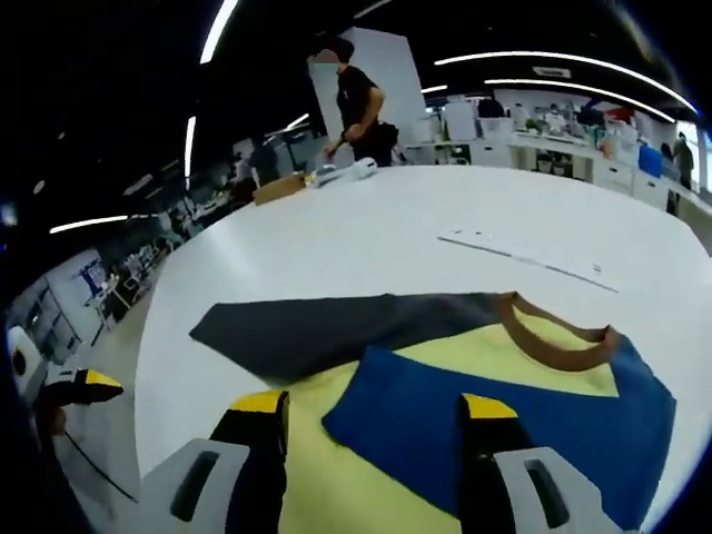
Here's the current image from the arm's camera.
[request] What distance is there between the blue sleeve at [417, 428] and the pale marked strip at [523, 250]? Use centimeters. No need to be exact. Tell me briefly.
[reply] About 26 cm, straight-line.
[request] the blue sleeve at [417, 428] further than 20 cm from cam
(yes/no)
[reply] No
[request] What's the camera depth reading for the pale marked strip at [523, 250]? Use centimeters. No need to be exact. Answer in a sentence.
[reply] Its depth is about 26 cm.
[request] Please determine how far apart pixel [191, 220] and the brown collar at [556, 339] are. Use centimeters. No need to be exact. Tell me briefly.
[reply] Around 513 cm, point to point.
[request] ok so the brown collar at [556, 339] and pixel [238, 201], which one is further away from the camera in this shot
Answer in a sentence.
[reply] It would be pixel [238, 201].
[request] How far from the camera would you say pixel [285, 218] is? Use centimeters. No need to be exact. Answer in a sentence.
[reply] I'd say 71 cm.
